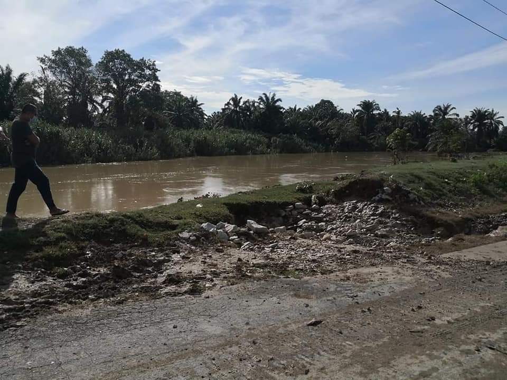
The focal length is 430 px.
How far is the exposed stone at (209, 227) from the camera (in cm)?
742.2
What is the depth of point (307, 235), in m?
8.320
